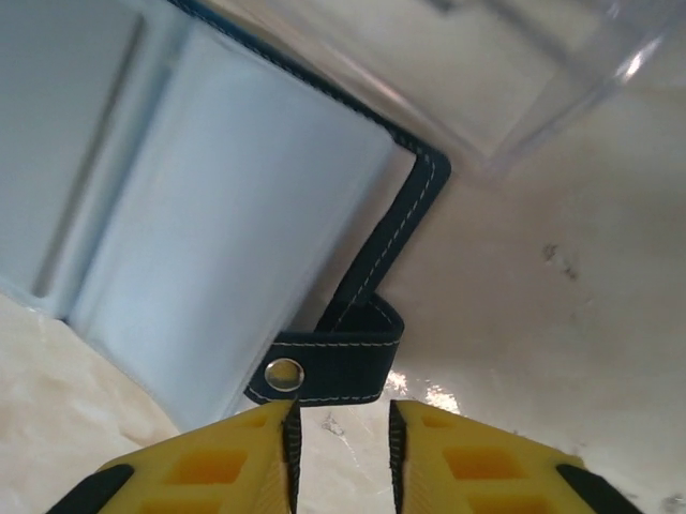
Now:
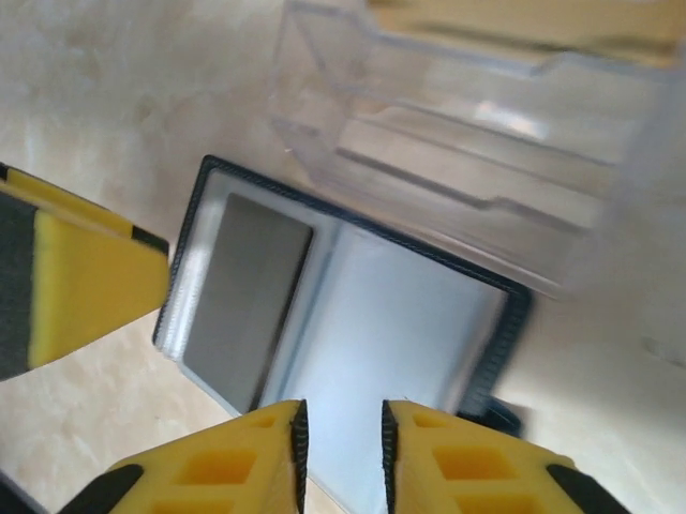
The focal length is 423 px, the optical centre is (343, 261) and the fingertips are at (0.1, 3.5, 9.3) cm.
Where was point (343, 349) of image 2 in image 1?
[187, 214]
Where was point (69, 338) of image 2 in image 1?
out of view
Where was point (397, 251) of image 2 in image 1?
[276, 77]
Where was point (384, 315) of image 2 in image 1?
[251, 169]
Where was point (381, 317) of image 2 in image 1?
[246, 172]
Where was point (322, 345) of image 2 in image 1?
[156, 207]
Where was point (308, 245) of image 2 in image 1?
[133, 46]
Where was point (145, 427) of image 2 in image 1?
out of view
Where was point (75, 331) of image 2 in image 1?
out of view
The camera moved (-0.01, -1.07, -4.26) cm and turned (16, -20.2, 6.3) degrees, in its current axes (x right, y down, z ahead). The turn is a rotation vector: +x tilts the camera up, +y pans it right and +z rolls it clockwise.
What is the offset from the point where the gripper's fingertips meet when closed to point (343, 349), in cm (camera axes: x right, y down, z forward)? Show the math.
In image 1: (187, 214)
Lens distortion: small
Corrected for the turn = (187, 214) rotated by (-16, 20.2, -6.3) degrees = (345, 342)
Parallax in y = 342 − 349 = -7 px, too small to triangulate
Depth by eye ≈ 15.5 cm
Right of the camera = (x − centre x) × depth / focal length = (343 − 343) × 15.5 / 423 = 0.0 cm
Down from the camera = (y − centre y) × depth / focal length = (349 − 261) × 15.5 / 423 = 3.2 cm
From the fingertips = (right, down, depth) − fingertips = (0.0, 3.2, 15.5) − (0.1, 3.5, 9.3) = (-0.1, -0.3, 6.2) cm
Between the fingers? no
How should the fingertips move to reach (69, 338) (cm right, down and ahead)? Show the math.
In image 1: out of view, so can't triangulate
Depth by eye ≈ 9.6 cm
Right of the camera = (x − centre x) × depth / focal length = (69 − 343) × 9.6 / 423 = -6.2 cm
Down from the camera = (y − centre y) × depth / focal length = (338 − 261) × 9.6 / 423 = 1.7 cm
From the fingertips = (right, down, depth) − fingertips = (-6.2, 1.7, 9.6) − (0.1, 3.5, 9.3) = (-6.3, -1.8, 0.3) cm
Between the fingers? no
